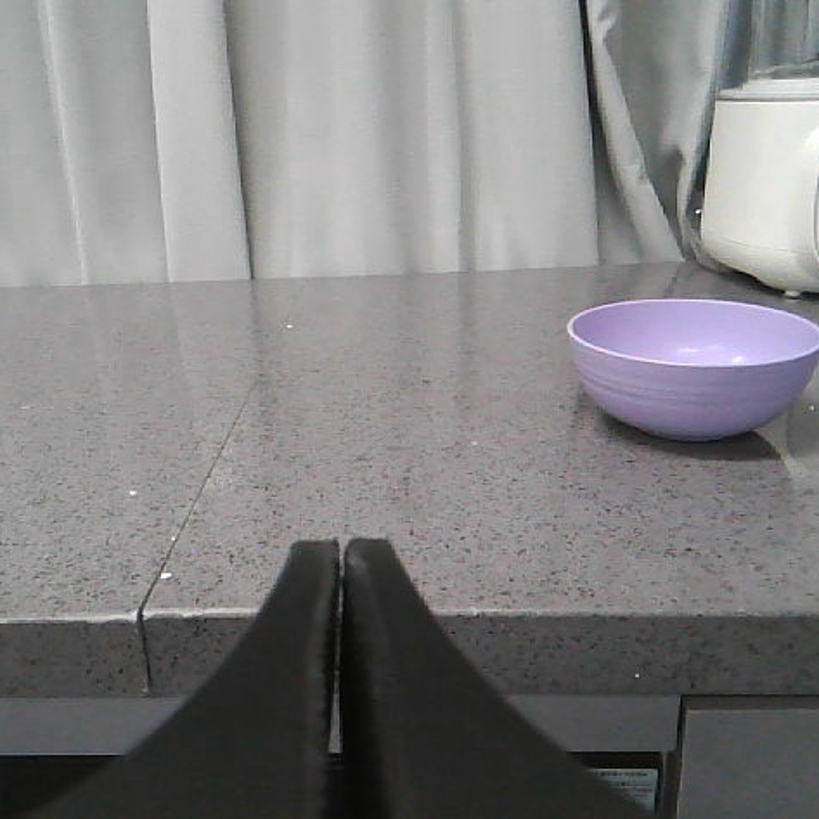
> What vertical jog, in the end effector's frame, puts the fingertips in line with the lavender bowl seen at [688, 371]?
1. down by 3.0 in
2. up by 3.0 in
1.
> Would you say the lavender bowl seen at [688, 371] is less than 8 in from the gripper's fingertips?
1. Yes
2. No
2.
